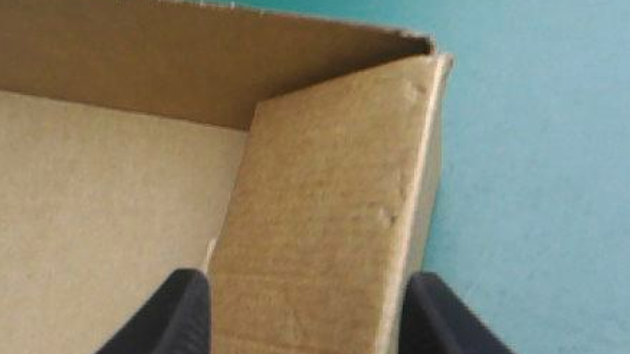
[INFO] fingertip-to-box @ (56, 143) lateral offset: 4.6 inches to the left.
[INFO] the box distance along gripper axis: 8.5 inches.
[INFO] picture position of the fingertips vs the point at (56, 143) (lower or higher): Lower.
